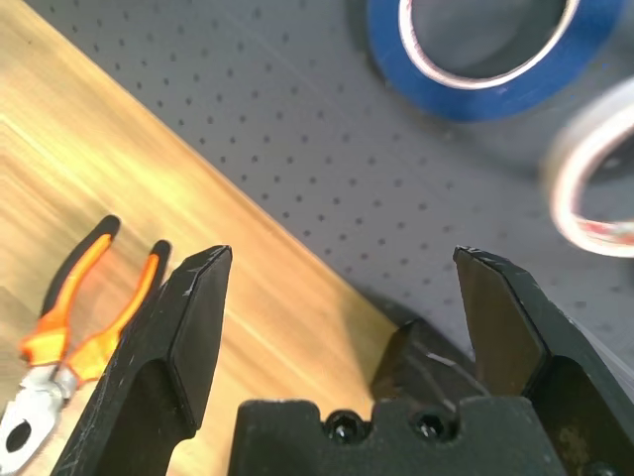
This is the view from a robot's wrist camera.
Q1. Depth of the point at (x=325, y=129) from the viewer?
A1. 282 mm

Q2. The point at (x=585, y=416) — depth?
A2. 69 mm

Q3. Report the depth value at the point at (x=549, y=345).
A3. 76 mm

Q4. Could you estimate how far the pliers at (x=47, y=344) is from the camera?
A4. 203 mm

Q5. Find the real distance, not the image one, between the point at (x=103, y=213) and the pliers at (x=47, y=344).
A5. 105 mm

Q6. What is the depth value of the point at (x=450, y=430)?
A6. 58 mm

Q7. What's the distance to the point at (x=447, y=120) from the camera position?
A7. 233 mm

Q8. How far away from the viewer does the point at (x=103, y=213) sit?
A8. 278 mm

